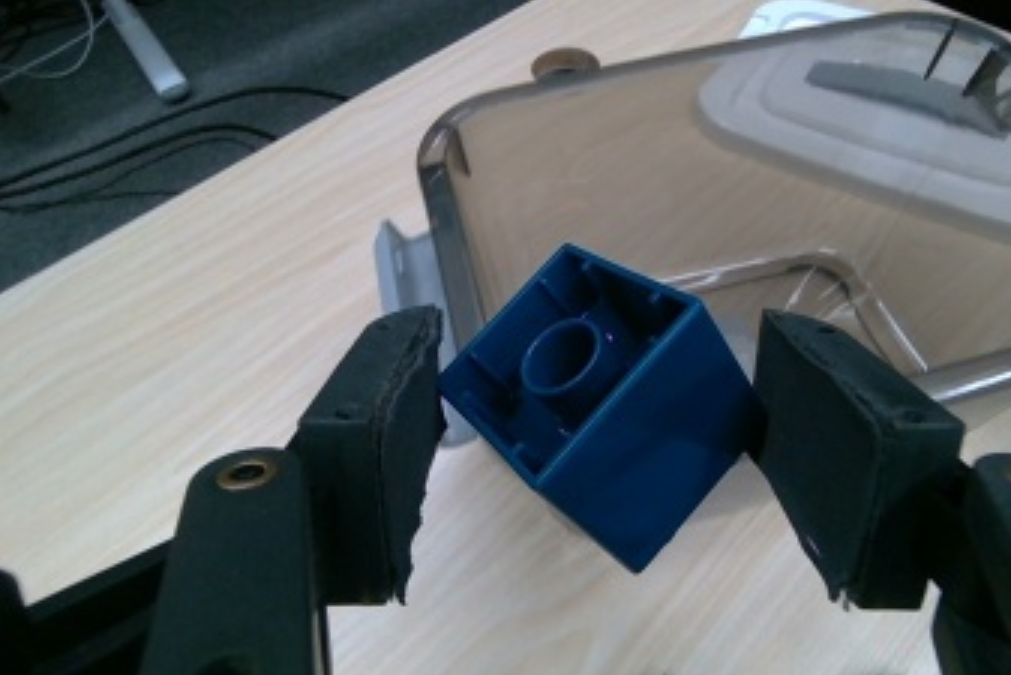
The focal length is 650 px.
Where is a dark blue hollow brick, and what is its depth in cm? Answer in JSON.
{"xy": [601, 400], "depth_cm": 9.3}
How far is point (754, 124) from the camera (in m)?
0.295
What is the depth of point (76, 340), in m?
0.358
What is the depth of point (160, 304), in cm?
36.9
